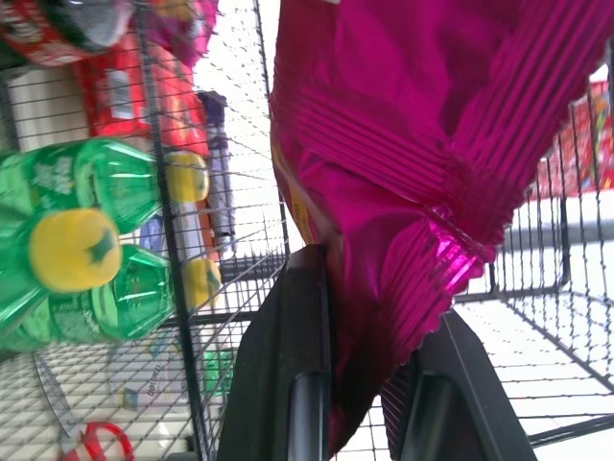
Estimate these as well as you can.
The estimated depth of the magenta bag located at (412, 144) from the camera is 6.5cm.
The estimated depth of the point at (363, 120) from the camera is 6.9cm.
The estimated depth of the point at (327, 77) from the camera is 7.2cm.
The estimated depth of the point at (347, 77) from the camera is 7.0cm.
The estimated depth of the point at (495, 213) from the camera is 6.1cm.
The estimated depth of the point at (471, 162) from the camera is 6.2cm.
distance from the magenta bag located at (412, 144) to the point at (471, 162) is roughly 1.0cm
